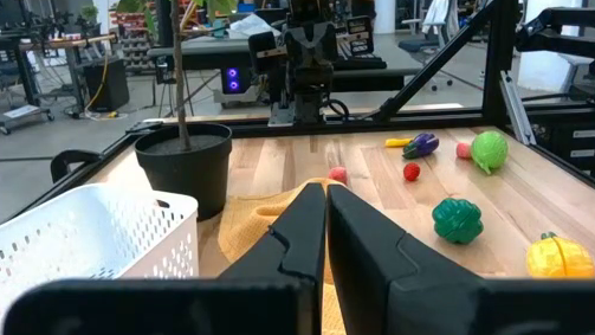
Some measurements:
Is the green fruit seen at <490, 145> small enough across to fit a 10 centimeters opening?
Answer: Yes
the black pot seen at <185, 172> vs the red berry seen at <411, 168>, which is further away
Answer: The red berry
